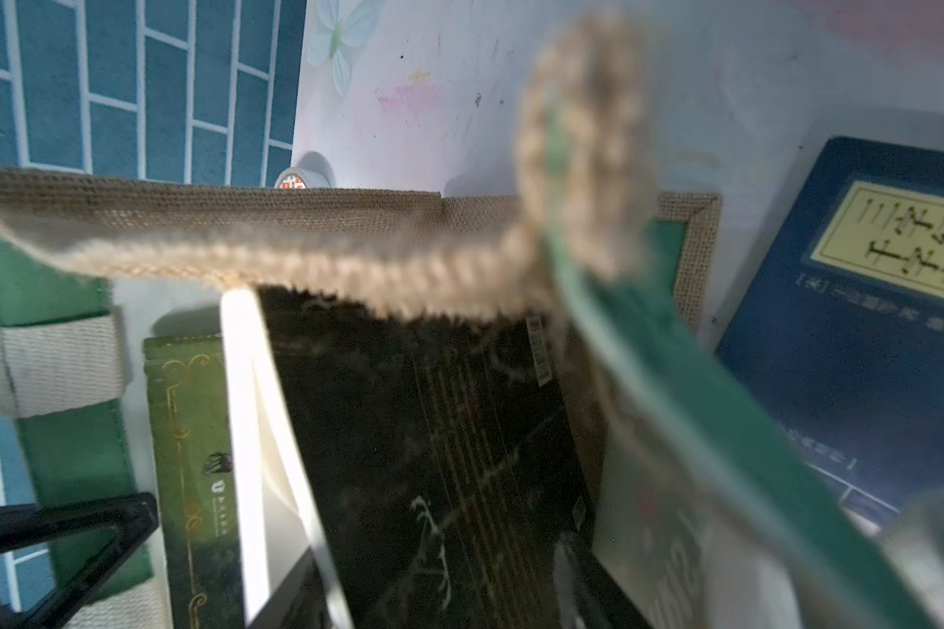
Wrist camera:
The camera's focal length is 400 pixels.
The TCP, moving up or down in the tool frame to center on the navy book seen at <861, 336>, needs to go 1.2 cm up.
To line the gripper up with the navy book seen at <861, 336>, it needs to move 17.0 cm to the right.
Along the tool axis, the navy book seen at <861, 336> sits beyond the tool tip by 7.8 cm.
